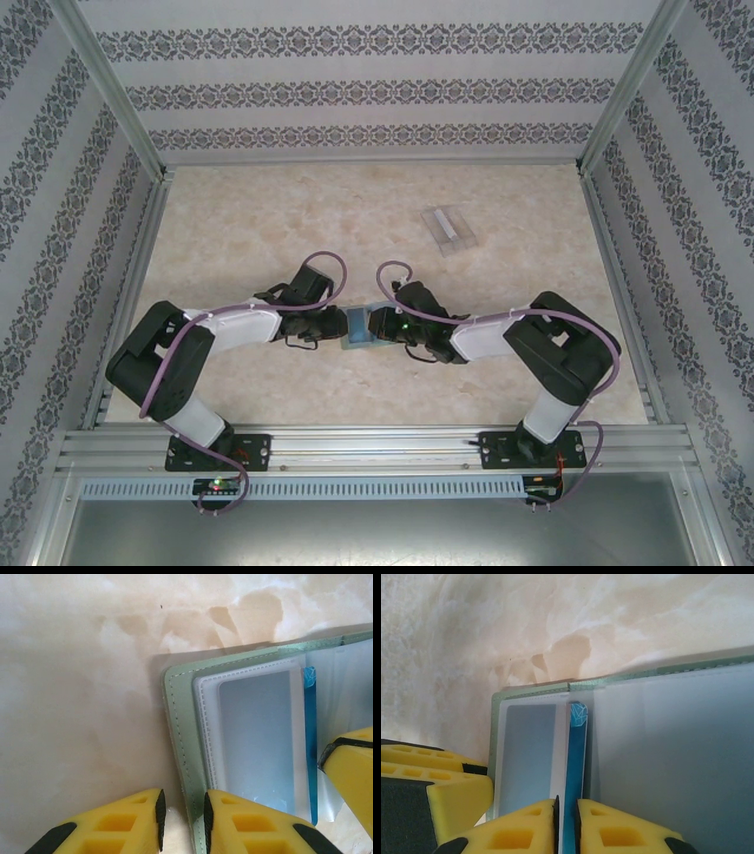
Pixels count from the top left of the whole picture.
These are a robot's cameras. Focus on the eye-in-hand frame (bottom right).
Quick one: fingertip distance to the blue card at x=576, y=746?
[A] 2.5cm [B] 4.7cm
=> A
